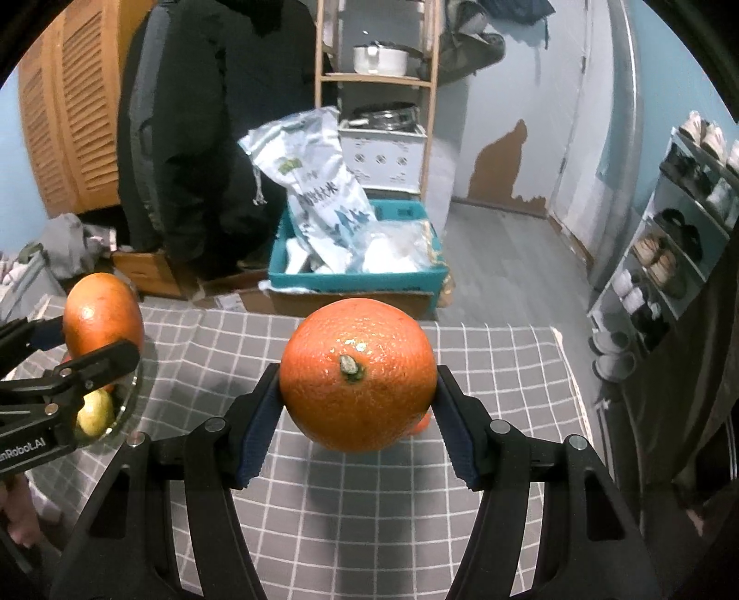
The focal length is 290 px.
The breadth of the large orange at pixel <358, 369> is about 5.7 centimetres.
